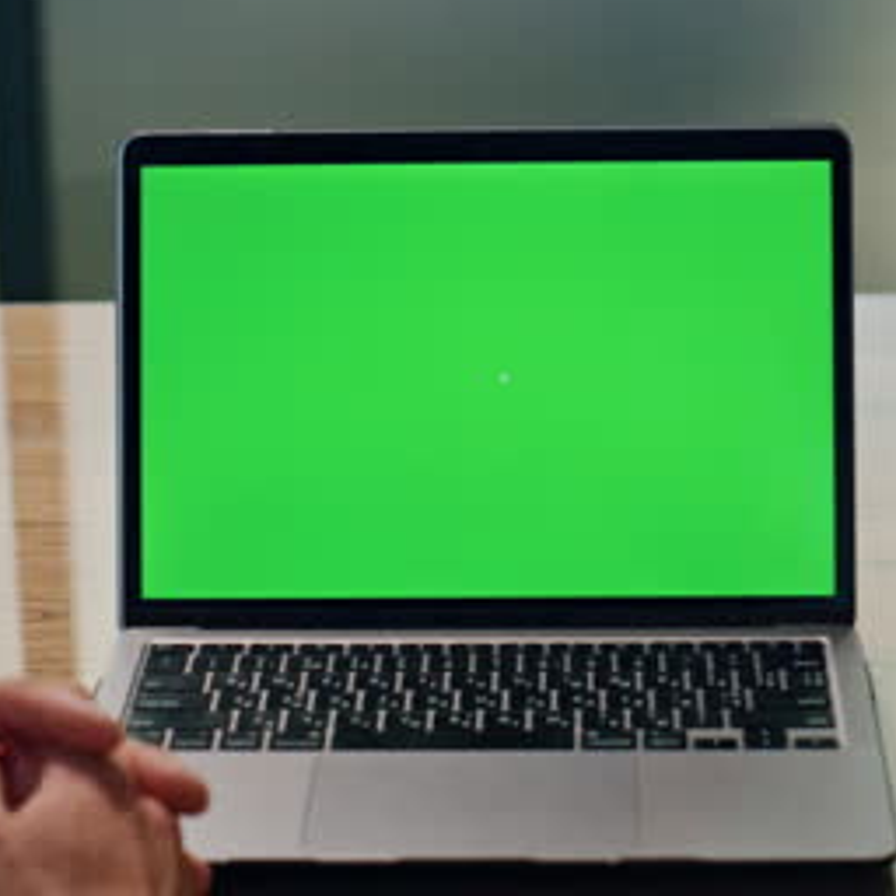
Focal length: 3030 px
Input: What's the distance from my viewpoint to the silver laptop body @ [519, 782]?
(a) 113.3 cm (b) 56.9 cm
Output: (a) 113.3 cm
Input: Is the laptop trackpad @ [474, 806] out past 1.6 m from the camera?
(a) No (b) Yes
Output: (a) No
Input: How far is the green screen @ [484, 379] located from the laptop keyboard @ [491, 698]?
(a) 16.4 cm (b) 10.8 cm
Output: (a) 16.4 cm
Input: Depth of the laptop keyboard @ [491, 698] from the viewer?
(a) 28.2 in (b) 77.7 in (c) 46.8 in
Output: (c) 46.8 in
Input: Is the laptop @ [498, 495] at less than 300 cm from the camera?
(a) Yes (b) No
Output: (a) Yes
